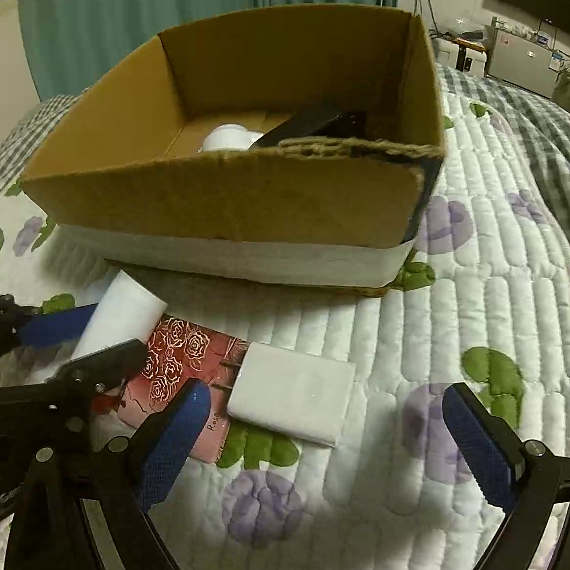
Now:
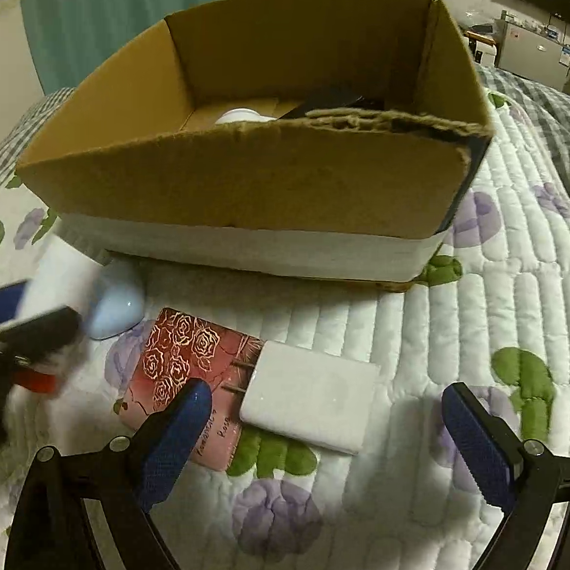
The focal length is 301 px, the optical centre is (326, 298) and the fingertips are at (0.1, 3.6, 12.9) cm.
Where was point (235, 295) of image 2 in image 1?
[230, 300]
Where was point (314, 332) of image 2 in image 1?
[296, 334]
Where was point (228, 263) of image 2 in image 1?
[220, 271]
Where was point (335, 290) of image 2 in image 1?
[318, 295]
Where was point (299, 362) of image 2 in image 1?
[283, 362]
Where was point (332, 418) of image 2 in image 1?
[312, 413]
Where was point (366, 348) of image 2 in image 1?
[344, 348]
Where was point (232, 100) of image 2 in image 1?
[224, 113]
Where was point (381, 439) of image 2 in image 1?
[358, 432]
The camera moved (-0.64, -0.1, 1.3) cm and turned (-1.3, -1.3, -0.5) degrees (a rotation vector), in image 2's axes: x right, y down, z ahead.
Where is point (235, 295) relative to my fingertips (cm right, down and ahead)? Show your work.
Same point in image 1: (230, 300)
Lens distortion: small
Without the rotation = (230, 300) rotated by (1.3, 1.3, 0.5) degrees = (237, 292)
Parallax in y = 292 - 295 = -3 px, too small to triangulate
Depth ≈ 16.3 cm
Right of the camera ≈ -5.1 cm
Down from the camera ≈ -0.1 cm
From the fingertips = (right, down, depth) - fingertips = (-5.1, -0.1, 16.3) - (0.1, 3.6, 12.9) = (-5.2, -3.7, 3.4) cm
Between the fingers? no
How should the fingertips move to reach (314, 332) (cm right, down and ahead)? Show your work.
Same point in image 1: (296, 334)
Lens distortion: small
Without the rotation = (296, 334) rotated by (1.3, 1.3, 0.5) degrees = (303, 327)
Parallax in x = 303 - 314 = -11 px
Pixels from centre = 303 - 326 = -23 px
Depth = (focal length * move right - pixels from centre * move ahead) / parallax = (301 * (-0.64) - (-23) * 1.3) / (-11) = (-192.64 - (-29.9)) / (-11) = -162.74 / (-11) = 14.8 cm
Right of the camera = (x - centre x) * depth / focal length = (314 - 326) * 14.8 / 301 = -0.6 cm
Down from the camera = (y - centre y) * depth / focal length = (332 - 298) * 14.8 / 301 = 1.7 cm
From the fingertips = (right, down, depth) - fingertips = (-0.6, 1.7, 14.8) - (0.1, 3.6, 12.9) = (-0.7, -1.9, 1.9) cm
Between the fingers? no
